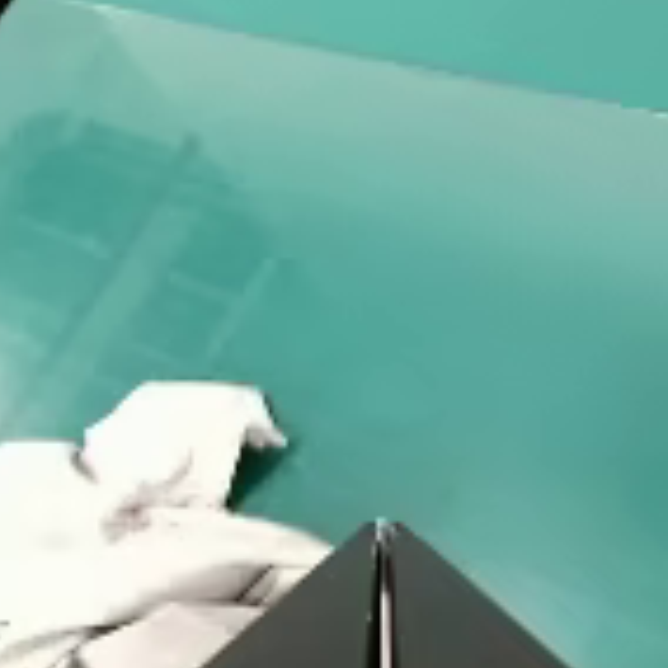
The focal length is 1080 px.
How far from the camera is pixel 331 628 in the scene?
0.125m

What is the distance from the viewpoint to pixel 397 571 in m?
0.144

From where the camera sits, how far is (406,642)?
0.125 meters

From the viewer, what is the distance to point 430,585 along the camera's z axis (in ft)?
0.453

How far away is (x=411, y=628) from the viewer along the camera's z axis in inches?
4.97

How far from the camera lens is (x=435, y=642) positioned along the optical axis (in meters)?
0.120

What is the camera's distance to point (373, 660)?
0.455 feet

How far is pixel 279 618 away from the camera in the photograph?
12.9 centimetres
